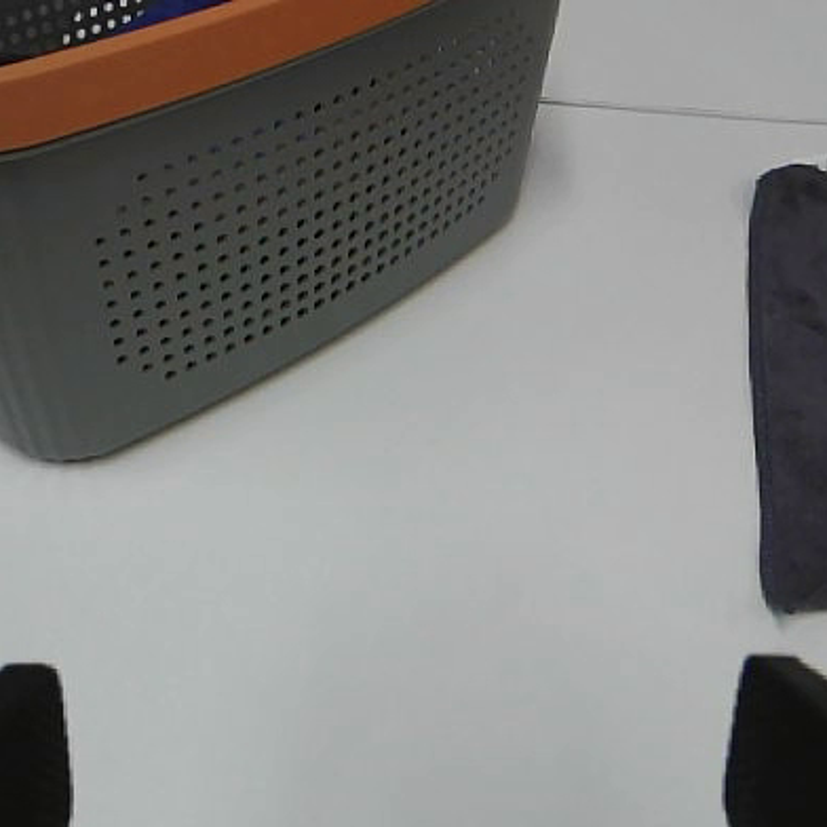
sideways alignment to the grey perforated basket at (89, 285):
Left by 0.113 meters
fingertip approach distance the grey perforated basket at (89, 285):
0.298 meters
